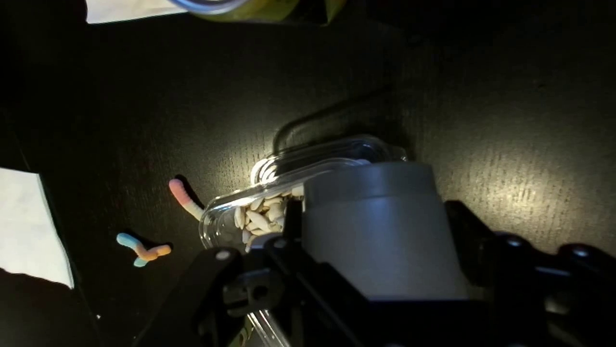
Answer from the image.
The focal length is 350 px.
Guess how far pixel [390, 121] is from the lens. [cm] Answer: 26.8cm
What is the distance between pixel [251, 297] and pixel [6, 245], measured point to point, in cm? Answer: 55.0cm
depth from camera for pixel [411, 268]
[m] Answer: 0.121m
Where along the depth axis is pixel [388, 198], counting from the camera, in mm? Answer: 129mm
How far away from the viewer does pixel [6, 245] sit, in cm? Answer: 48.8cm
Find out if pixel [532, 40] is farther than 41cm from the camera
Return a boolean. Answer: False
